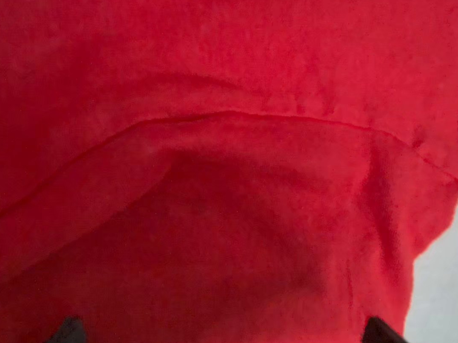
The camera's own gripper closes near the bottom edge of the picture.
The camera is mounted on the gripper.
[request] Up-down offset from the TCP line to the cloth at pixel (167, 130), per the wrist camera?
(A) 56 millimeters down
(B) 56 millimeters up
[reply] (B) 56 millimeters up
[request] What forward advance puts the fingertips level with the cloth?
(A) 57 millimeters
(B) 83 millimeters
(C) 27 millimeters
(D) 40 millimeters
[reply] (C) 27 millimeters
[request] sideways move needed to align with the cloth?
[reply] 17 millimeters to the left
